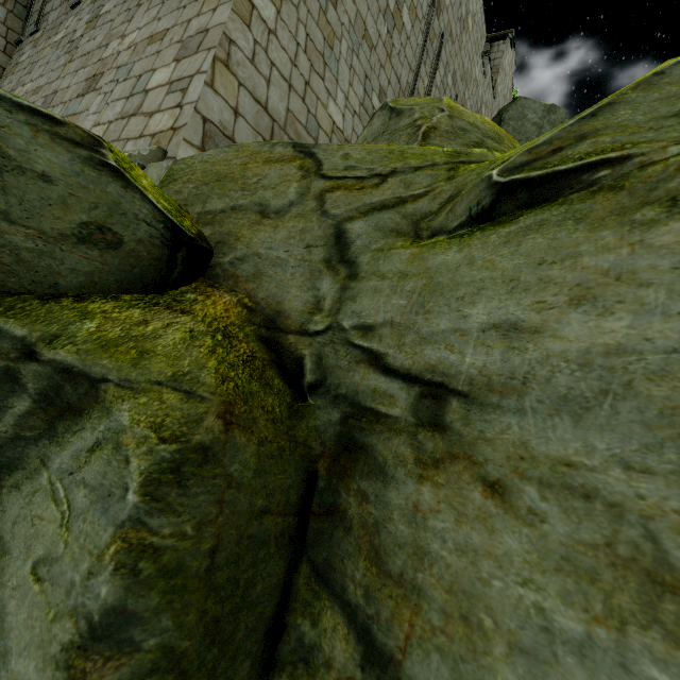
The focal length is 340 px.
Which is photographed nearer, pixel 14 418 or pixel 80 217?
pixel 14 418

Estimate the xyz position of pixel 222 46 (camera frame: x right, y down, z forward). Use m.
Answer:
(-1.26, -3.14, 3.64)

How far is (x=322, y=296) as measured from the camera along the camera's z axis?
58.6 inches

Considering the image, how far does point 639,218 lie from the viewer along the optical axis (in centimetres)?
81

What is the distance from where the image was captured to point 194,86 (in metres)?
3.49

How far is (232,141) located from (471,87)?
514 inches

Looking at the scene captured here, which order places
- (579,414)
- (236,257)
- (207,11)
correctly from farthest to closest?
(207,11)
(236,257)
(579,414)

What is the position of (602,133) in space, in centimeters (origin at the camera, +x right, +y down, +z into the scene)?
(75, -59, 96)

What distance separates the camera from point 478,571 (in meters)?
0.75

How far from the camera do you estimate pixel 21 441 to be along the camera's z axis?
3.39ft

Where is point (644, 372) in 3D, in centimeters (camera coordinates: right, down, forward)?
(61, 6, 68)

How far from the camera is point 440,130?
2441 mm

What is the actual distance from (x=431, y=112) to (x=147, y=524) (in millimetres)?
2972

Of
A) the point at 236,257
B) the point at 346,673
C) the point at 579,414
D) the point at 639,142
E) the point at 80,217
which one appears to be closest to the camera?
the point at 579,414

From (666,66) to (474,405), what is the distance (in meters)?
1.17

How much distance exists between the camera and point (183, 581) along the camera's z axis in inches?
32.1

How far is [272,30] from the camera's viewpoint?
14.1 ft

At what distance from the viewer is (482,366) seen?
2.99 ft

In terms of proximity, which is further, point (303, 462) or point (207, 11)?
point (207, 11)

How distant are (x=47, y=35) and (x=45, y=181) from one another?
10739 mm

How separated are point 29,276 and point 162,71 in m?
4.23

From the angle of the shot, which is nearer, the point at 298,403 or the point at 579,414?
the point at 579,414

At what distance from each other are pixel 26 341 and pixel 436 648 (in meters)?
1.38
